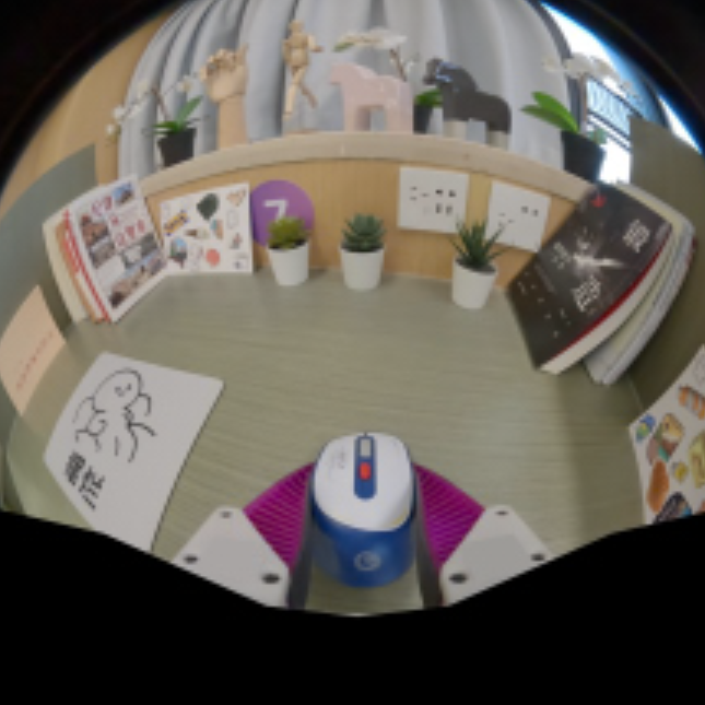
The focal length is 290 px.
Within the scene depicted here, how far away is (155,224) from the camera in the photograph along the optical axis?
0.414 m

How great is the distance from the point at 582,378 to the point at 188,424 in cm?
42.0

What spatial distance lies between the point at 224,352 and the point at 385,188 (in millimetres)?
285

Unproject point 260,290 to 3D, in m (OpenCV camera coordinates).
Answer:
(-0.132, -0.090, 0.392)

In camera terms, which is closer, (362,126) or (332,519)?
(332,519)

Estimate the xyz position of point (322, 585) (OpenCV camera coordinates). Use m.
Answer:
(-0.020, 0.148, 0.136)

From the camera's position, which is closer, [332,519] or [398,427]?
[332,519]

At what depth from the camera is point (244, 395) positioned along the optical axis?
0.833 ft

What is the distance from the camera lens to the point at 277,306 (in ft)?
1.178

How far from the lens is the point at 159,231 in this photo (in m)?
0.423

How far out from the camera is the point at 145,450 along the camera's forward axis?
200mm

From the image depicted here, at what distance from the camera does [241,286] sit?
0.403 meters

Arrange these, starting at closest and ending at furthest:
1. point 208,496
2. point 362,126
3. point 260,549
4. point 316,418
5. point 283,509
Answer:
point 260,549 → point 283,509 → point 208,496 → point 316,418 → point 362,126

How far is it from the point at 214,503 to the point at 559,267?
1.423 feet

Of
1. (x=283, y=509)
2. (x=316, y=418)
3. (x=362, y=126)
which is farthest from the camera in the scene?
(x=362, y=126)

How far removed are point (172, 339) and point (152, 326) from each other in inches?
2.65

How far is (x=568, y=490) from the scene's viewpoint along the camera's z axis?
0.165 meters

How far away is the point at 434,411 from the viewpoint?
0.237m

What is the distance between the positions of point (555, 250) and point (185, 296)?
1.789 ft

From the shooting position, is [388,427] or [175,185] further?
[175,185]

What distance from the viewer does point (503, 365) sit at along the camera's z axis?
273 mm

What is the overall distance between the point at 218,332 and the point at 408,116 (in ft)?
1.327

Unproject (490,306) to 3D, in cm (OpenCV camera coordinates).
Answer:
(18.6, -6.3, 35.4)
